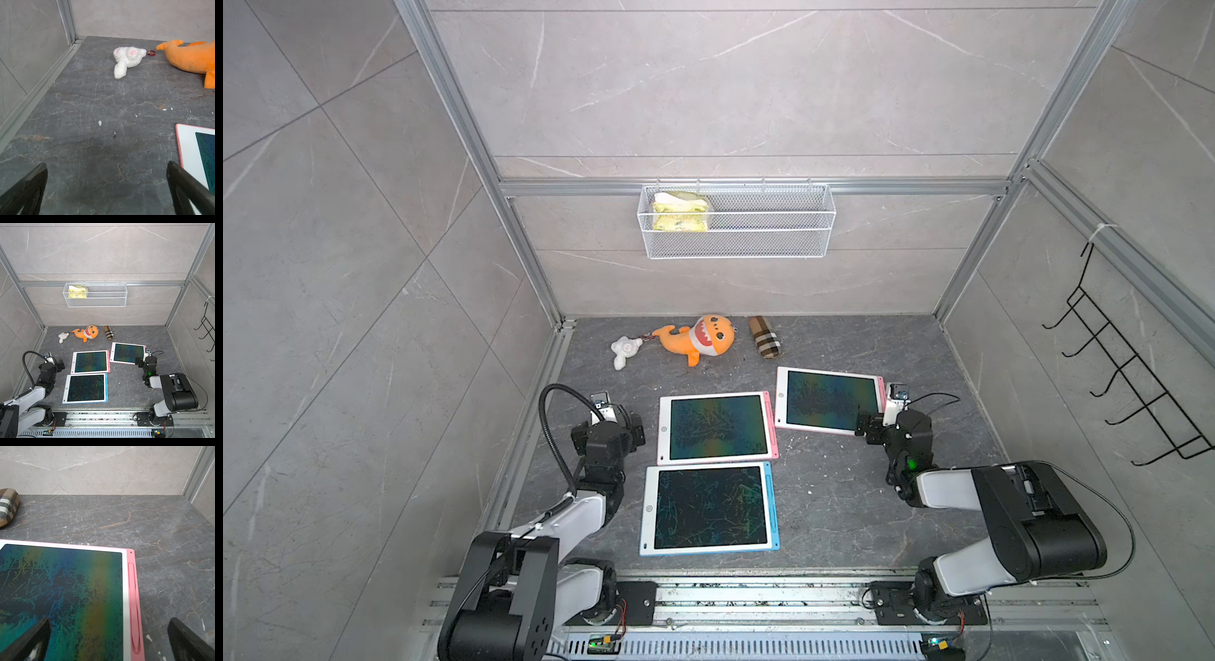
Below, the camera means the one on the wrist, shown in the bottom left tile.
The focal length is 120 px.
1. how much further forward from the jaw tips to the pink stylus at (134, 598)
About 70 mm along the axis.
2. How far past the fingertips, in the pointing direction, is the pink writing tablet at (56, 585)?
81 mm from the fingertips.
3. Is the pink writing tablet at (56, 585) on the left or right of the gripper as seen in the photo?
The answer is left.
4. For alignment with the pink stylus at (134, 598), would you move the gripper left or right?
Right, I think.
